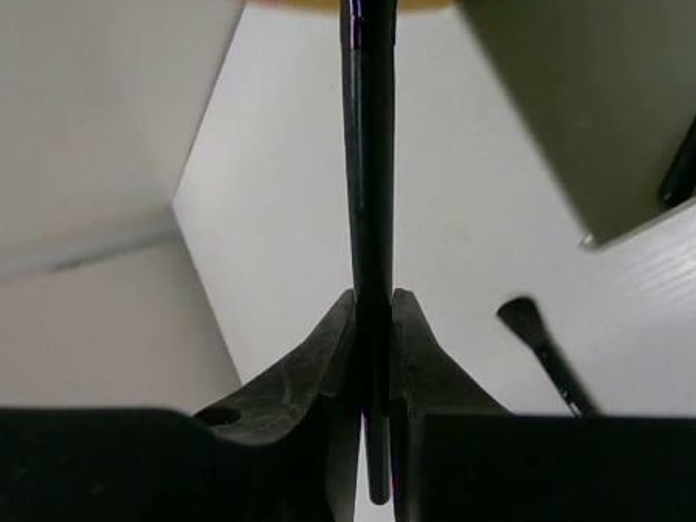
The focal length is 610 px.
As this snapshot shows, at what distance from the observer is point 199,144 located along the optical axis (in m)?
0.782

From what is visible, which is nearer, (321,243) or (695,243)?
(695,243)

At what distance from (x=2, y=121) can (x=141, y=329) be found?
0.391m

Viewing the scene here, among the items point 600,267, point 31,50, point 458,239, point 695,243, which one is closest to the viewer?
point 695,243

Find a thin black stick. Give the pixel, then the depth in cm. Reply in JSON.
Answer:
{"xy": [365, 93], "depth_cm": 9.3}

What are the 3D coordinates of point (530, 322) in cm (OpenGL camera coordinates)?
(11.3, -3.8, -37.0)

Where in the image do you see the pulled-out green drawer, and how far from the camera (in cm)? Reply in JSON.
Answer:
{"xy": [622, 93], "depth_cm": 22.1}

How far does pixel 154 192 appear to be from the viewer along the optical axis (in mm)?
887

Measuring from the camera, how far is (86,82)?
1.998 feet

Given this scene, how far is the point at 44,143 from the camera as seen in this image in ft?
2.212

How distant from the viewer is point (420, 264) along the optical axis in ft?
1.503

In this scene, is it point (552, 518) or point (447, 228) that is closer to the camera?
point (552, 518)

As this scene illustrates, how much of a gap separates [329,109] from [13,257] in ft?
1.986

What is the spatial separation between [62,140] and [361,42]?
26.64 inches

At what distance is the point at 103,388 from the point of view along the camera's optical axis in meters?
0.875

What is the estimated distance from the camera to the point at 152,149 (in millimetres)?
778

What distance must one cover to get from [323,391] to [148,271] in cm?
92.1

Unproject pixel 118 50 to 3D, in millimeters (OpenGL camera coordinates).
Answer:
(-216, 200, -583)

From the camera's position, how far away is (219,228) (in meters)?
0.796
